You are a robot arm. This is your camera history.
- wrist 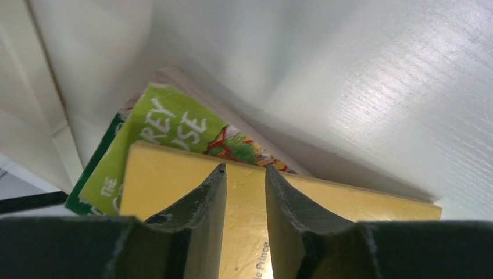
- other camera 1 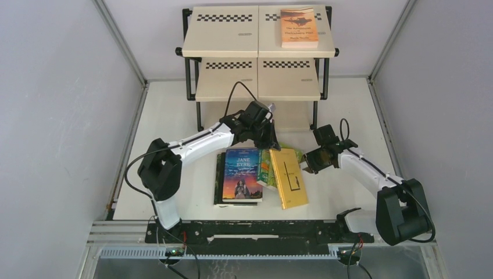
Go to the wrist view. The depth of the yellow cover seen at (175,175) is 16.4cm.
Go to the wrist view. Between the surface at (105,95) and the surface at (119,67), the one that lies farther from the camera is the surface at (105,95).
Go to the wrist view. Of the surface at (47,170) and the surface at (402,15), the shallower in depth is the surface at (402,15).
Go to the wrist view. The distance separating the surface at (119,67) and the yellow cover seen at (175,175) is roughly 10.6cm.
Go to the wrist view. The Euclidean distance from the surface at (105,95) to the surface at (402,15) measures 24.4cm.
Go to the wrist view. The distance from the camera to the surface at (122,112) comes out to 18.7cm.
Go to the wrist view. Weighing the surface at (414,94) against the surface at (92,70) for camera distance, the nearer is the surface at (414,94).
